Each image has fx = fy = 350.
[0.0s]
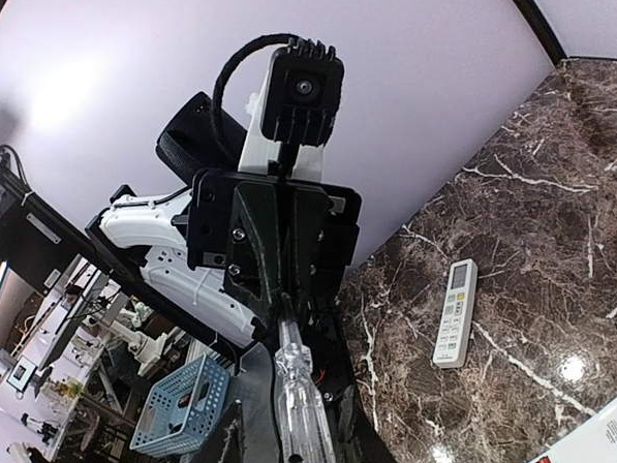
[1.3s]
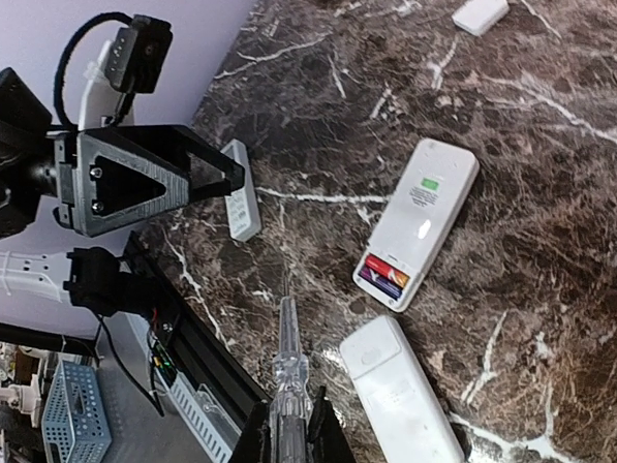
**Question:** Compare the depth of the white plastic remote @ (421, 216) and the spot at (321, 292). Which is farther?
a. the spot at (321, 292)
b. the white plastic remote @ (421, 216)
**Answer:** a.

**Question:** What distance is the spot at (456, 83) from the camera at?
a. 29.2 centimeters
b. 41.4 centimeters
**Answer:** a.

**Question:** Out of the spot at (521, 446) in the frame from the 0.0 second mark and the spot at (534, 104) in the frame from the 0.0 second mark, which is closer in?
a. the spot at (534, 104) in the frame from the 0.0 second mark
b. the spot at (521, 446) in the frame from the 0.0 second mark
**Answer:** b.

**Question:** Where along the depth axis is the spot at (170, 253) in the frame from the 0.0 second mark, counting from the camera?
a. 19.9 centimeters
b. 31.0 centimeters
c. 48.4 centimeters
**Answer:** c.

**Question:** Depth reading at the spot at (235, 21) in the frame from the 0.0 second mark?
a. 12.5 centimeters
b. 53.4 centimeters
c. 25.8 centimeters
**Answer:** b.

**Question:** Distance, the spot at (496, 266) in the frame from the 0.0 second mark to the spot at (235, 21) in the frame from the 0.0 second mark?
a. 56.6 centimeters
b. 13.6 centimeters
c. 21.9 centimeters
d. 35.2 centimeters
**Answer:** a.

